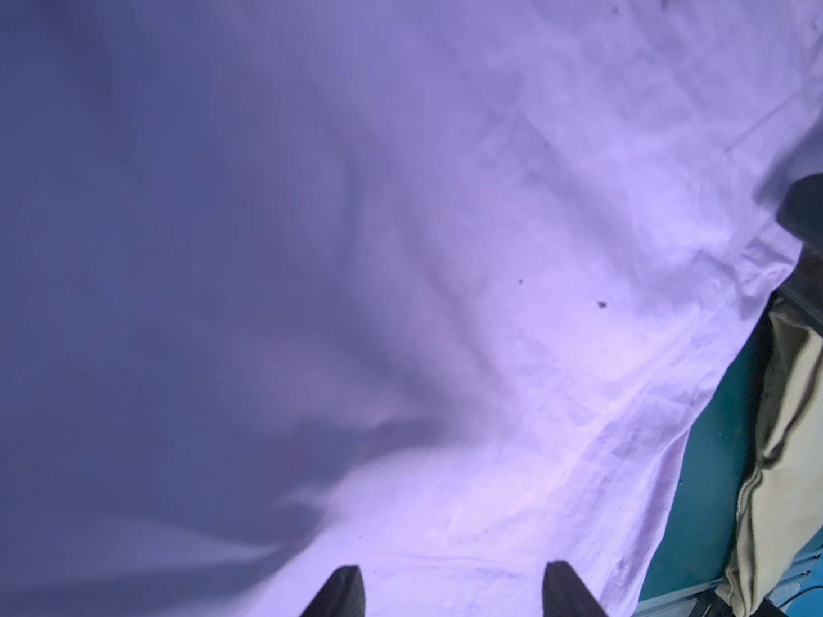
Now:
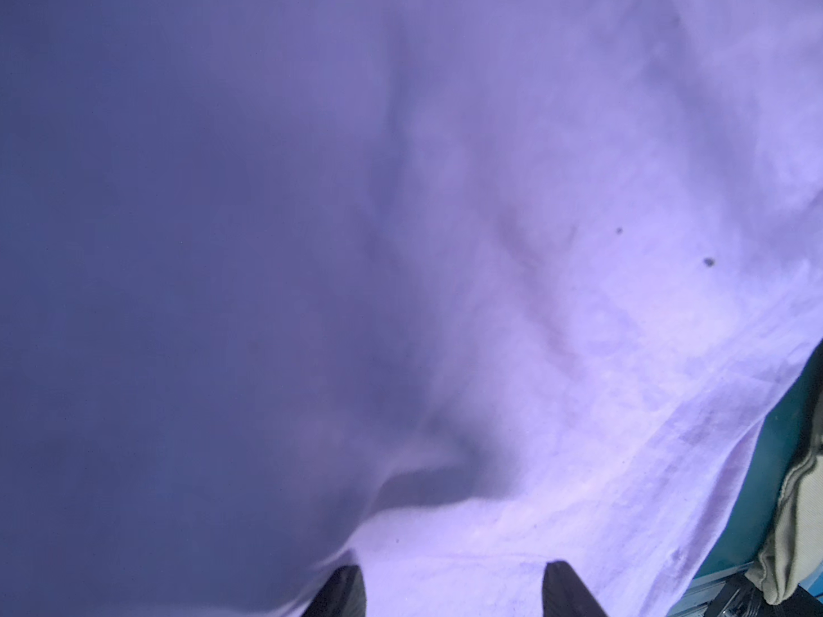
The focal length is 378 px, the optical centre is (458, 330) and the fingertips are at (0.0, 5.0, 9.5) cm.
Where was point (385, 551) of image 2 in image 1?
[349, 547]
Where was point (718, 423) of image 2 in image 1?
[643, 439]
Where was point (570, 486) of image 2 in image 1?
[514, 493]
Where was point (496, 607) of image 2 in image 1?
[454, 611]
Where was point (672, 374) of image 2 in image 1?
[593, 394]
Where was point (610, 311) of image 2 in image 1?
[526, 341]
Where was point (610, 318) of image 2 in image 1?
[527, 346]
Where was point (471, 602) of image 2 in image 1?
[430, 604]
